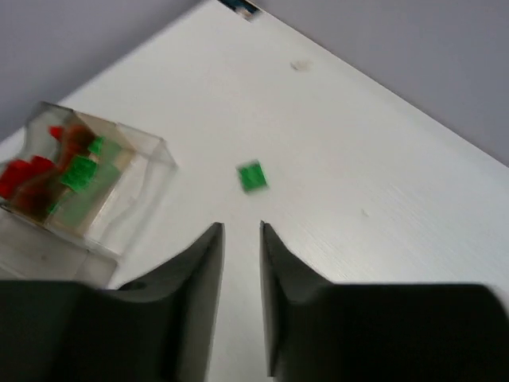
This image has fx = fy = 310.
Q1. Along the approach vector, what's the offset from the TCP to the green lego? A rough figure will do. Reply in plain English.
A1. Only counting the approach direction, the green lego is forward of the fingertip plane by 20 cm.

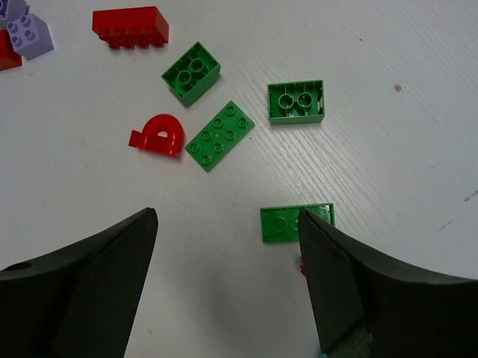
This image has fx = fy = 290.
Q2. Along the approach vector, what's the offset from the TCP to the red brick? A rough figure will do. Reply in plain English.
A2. Only counting the approach direction, the red brick is forward of the fingertip plane by 20 cm.

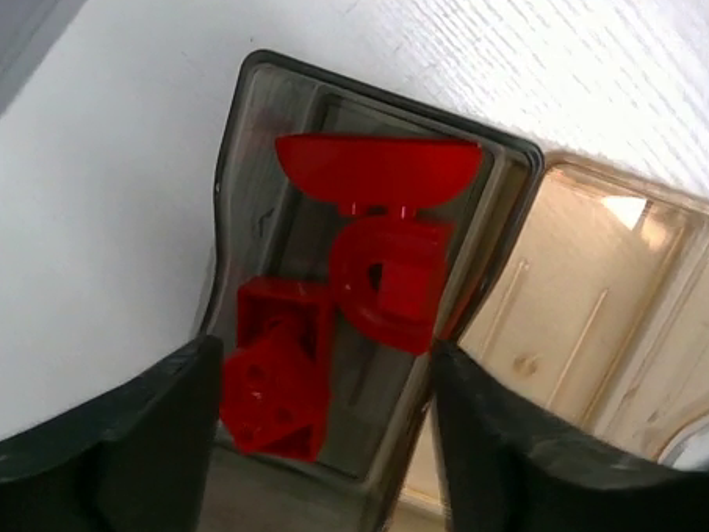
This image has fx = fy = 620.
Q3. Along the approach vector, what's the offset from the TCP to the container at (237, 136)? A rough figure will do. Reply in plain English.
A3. Only counting the approach direction, the container at (237, 136) is forward of the fingertip plane by 5 cm.

